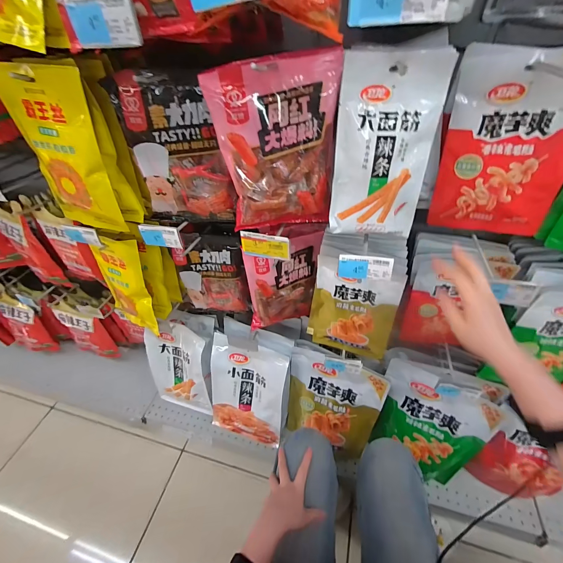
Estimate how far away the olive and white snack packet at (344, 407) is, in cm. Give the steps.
Edge pixels: (290, 359), (386, 399)
Real size ≈ 29.2 cm
Size in the image = √((386 - 290)² + (399 - 359)²) = 104 px
Focal length ≈ 290 px
Distance from the camera = focal length · real size / size in the image = 290 · 29.2 / 104 = 81.4 cm
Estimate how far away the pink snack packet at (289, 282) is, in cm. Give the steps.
Edge pixels: (280, 224), (280, 321)
Real size ≈ 22.5 cm
Size in the image = 321 - 224 = 97 px
Distance from the camera = focal length · real size / size in the image = 290 · 22.5 / 97 = 67.3 cm
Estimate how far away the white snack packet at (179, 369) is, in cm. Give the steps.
Edge pixels: (179, 310), (179, 405)
Real size ≈ 29.8 cm
Size in the image = 405 - 310 = 95 px
Distance from the camera = focal length · real size / size in the image = 290 · 29.8 / 95 = 91.0 cm
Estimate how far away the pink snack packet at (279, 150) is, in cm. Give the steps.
Edge pixels: (270, 55), (270, 225)
Real size ≈ 26.3 cm
Size in the image = 225 - 55 = 170 px
Distance from the camera = focal length · real size / size in the image = 290 · 26.3 / 170 = 44.9 cm
